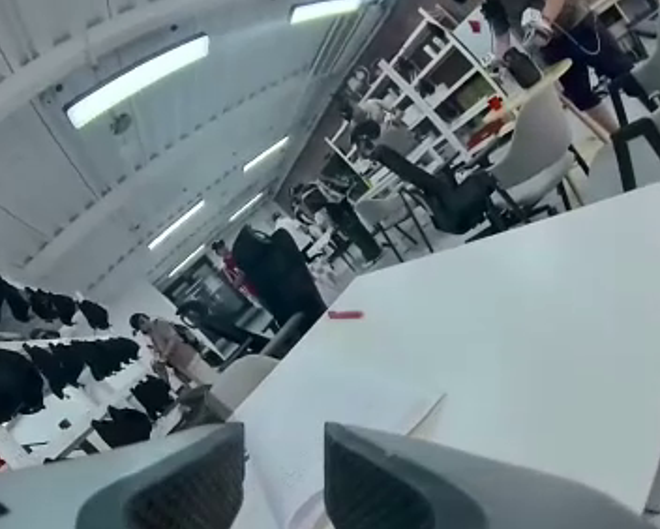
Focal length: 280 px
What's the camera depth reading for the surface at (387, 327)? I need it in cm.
38.6
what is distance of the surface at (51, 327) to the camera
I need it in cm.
109.5
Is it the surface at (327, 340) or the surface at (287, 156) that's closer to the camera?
surface at (327, 340)
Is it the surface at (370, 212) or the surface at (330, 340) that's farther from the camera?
surface at (370, 212)
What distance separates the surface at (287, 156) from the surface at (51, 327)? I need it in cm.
454.8
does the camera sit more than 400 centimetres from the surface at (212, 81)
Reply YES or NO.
NO
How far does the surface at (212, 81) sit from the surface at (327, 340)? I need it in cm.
322.9
